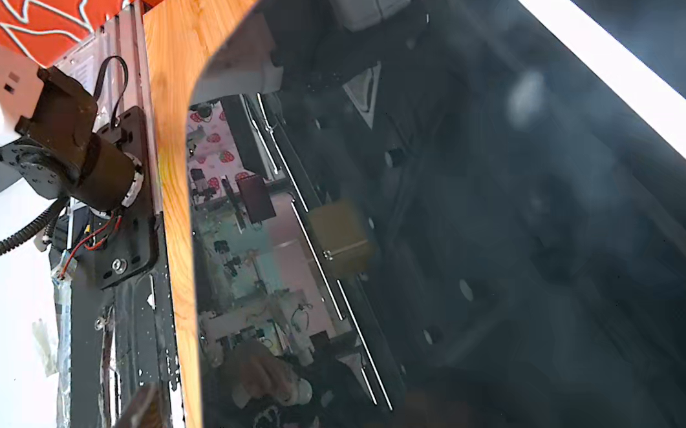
What's the range from the camera to the surface at (52, 330)?
1) 20.1 centimeters
2) 10.2 centimeters
3) 39.6 centimeters
4) 5.1 centimeters
Answer: 3
What's the range from the camera to the surface at (167, 72)?
1) 18.0 centimeters
2) 48.1 centimeters
3) 11.0 centimeters
4) 29.4 centimeters
Answer: 2
What's the range from the camera to the surface at (93, 172)?
1) 25.2 centimeters
2) 36.6 centimeters
3) 53.2 centimeters
4) 17.4 centimeters
Answer: 2
What's the range from the camera to the surface at (361, 407)?
1) 64.7 centimeters
2) 94.7 centimeters
3) 30.2 centimeters
4) 44.2 centimeters
Answer: 3
